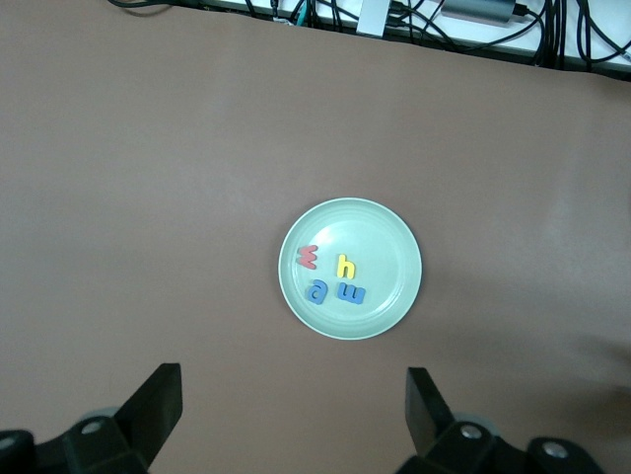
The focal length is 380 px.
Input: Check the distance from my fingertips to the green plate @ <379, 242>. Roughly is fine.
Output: approx. 16 inches
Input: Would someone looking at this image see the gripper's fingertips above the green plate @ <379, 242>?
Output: no
